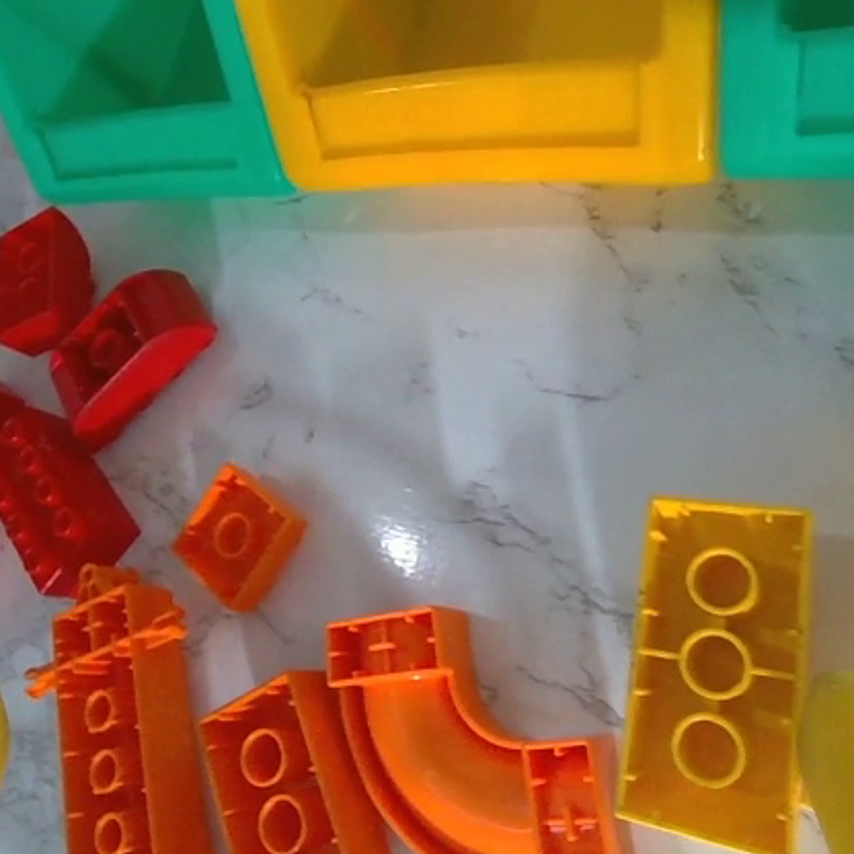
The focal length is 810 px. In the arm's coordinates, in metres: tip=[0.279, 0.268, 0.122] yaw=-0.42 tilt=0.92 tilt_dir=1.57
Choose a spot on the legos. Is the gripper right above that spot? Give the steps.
Legos: at (717, 680)
Spot straight below the gripper: (630, 719)
Gap right in the image ≈ 0.022 m
Gap up in the image ≈ 0.007 m
Image right, in the arm's axes = (cos(yaw), sin(yaw)) = (cos(-0.42), sin(-0.42)) = (0.913, -0.408)
Image up, in the arm's axes = (-sin(yaw), cos(yaw)) = (0.408, 0.913)
Move = gap right × image right + gap up × image up = 0.022 × (0.913, -0.408) + 0.007 × (0.408, 0.913) = (0.023, -0.003) m
New position = tip + move = (0.279, 0.268) + (0.023, -0.003) = (0.302, 0.265) m
Distance to move = √(0.023² + (-0.003)²) = 0.023 m
Lined up (within 0.02 m)? 0.023 ≥ 0.02, so no
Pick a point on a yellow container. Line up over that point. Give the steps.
Yellow container: at (481, 23)
Spot straight below the gripper: (630, 719)
Gap right in the image ≈ -0.022 m
Gap up in the image ≈ 0.207 m
Image right, in the arm's axes = (cos(yaw), sin(yaw)) = (cos(-0.42), sin(-0.42)) = (0.913, -0.408)
Image up, in the arm's axes = (-sin(yaw), cos(yaw)) = (0.408, 0.913)
Move = gap right × image right + gap up × image up = -0.022 × (0.913, -0.408) + 0.207 × (0.408, 0.913) = (0.064, 0.198) m
New position = tip + move = (0.279, 0.268) + (0.064, 0.198) = (0.343, 0.466) m
Distance to move = √(0.064² + 0.198²) = 0.208 m
Lined up to begin with (within 0.02 m)? 0.208 ≥ 0.02, so no
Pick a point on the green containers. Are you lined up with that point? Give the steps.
Green containers: at (101, 66)
Spot straight below the gripper: (630, 719)
Gap right in the image ≈ -0.163 m
Gap up in the image ≈ 0.228 m
Image right, in the arm's axes = (cos(yaw), sin(yaw)) = (cos(-0.42), sin(-0.42)) = (0.913, -0.408)
Image up, in the arm's axes = (-sin(yaw), cos(yaw)) = (0.408, 0.913)
Move = gap right × image right + gap up × image up = -0.163 × (0.913, -0.408) + 0.228 × (0.408, 0.913) = (-0.056, 0.275) m
New position = tip + move = (0.279, 0.268) + (-0.056, 0.275) = (0.223, 0.543) m
Distance to move = √((-0.056)² + 0.275²) = 0.281 m
Lined up (within 0.02 m)? 0.281 ≥ 0.02, so no
